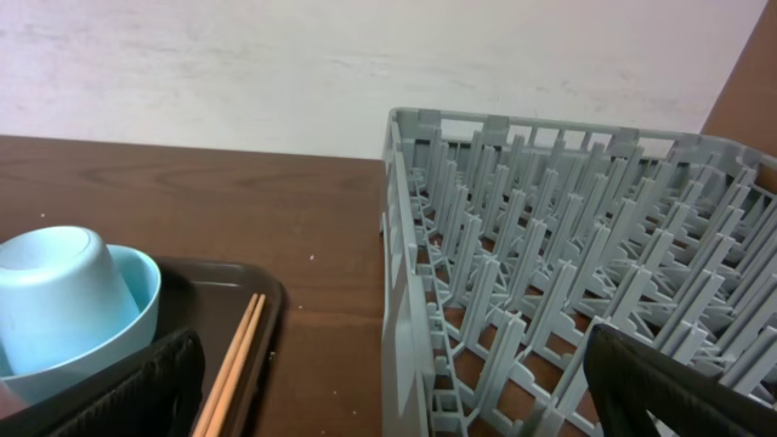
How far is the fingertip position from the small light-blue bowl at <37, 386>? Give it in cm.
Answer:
22.5cm
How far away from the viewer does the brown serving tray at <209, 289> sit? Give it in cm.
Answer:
34.1cm
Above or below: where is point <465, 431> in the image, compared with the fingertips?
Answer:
below
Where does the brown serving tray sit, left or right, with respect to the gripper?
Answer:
left
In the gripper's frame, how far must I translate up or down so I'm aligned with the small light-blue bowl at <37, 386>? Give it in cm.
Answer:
down 9.8cm
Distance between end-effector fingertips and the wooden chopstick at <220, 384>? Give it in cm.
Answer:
20.6cm
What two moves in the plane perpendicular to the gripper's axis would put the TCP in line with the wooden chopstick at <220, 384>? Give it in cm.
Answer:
left 10.8cm, down 13.3cm
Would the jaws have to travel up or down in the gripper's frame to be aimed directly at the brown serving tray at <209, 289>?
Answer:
down
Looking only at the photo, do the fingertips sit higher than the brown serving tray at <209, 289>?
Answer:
no
